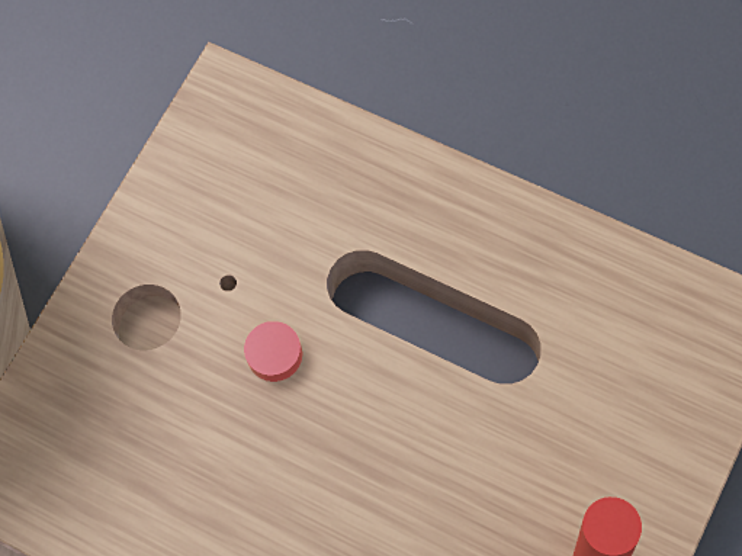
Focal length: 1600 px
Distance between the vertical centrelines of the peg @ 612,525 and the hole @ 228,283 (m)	0.132 meters
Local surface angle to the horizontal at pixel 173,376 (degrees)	0 deg
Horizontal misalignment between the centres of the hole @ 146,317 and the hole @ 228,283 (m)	0.026 meters
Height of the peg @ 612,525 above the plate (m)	0.055 meters
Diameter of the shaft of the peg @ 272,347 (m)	0.016 meters
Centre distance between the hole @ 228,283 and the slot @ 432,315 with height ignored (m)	0.060 meters
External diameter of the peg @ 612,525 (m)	0.014 meters
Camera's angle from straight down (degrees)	21 deg
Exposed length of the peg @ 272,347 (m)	0.006 meters
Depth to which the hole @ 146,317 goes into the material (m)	0.010 meters
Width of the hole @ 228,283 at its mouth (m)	0.005 meters
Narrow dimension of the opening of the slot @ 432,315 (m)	0.020 meters
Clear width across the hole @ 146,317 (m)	0.020 meters
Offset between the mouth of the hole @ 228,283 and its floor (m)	0.007 meters
